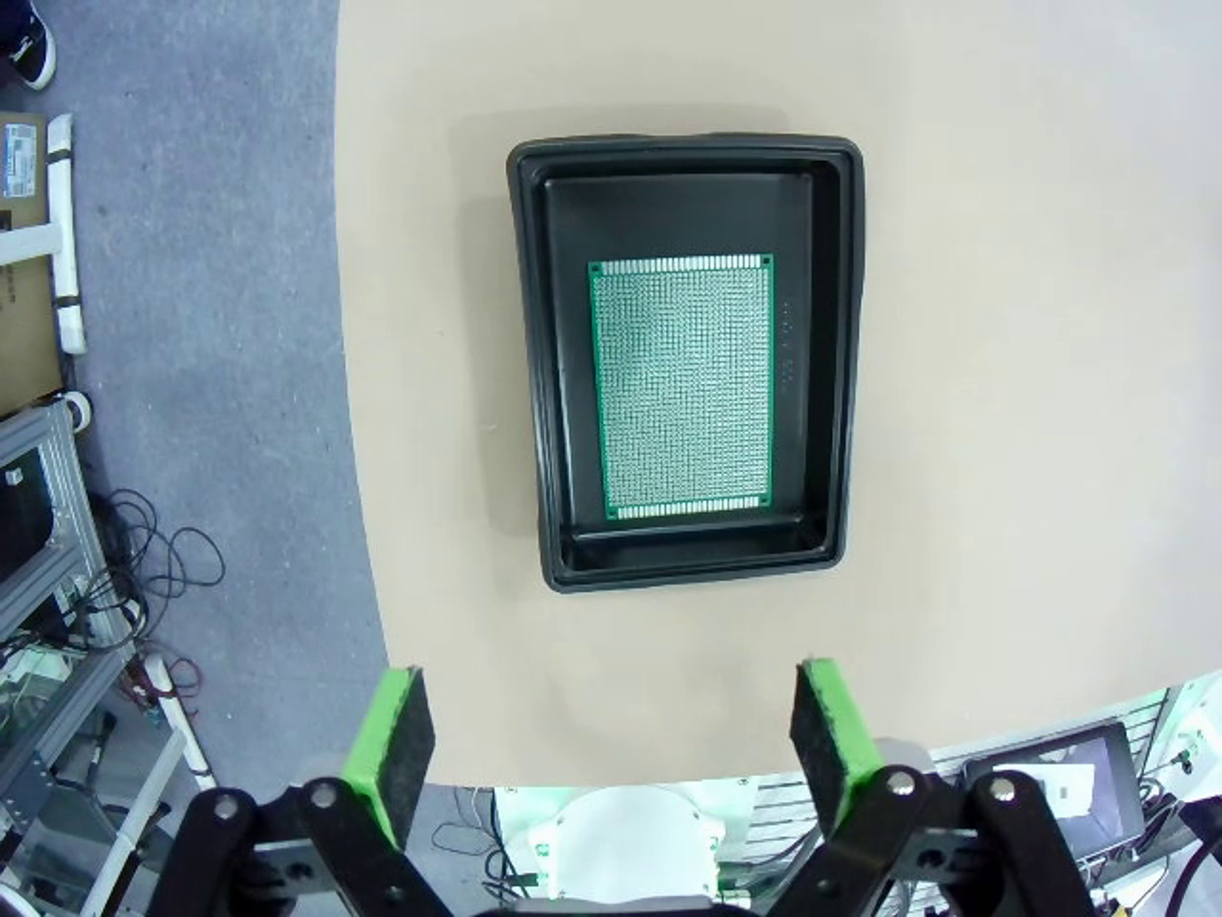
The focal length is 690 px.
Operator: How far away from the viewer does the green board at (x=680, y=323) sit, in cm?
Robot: About 29.0cm.
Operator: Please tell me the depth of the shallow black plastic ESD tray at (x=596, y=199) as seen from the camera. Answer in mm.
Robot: About 267mm.
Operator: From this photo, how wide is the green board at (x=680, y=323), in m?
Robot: About 0.078m.
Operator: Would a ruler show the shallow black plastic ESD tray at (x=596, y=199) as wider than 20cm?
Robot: No.
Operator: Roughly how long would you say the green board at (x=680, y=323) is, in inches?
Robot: About 4.6in.
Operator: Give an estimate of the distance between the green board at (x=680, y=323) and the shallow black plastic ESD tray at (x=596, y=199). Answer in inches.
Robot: About 2.5in.
